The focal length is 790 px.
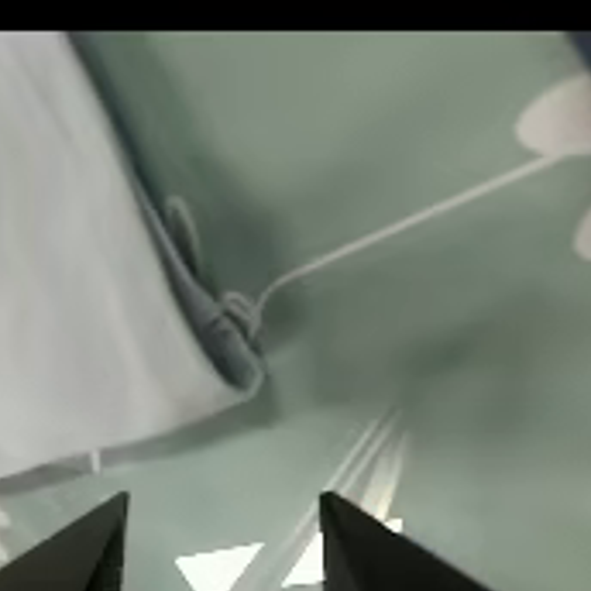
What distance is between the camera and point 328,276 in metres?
0.176

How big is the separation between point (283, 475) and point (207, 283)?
55 mm

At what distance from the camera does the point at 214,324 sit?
19.3 centimetres

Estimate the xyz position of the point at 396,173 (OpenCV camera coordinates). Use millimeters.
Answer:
(20, -24, 160)

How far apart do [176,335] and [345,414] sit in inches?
1.80

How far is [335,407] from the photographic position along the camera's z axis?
18.8cm

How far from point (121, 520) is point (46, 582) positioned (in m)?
0.042

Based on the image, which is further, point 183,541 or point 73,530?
point 183,541

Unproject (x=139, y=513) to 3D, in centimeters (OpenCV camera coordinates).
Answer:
(-4.9, 6.8, 23.9)

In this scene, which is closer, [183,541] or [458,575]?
[458,575]

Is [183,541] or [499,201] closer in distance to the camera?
[499,201]

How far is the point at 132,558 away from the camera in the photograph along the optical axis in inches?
9.87

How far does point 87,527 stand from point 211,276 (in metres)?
0.065

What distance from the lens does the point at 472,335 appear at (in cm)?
16.5

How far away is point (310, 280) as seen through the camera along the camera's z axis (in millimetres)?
178

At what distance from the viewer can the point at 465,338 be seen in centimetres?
16.6

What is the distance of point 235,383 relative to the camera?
196mm

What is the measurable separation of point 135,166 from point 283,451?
0.263 feet

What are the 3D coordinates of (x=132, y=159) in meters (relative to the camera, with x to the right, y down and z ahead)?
(-0.038, -0.032, 0.184)

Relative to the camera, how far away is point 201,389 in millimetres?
198

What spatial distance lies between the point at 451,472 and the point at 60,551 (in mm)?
88
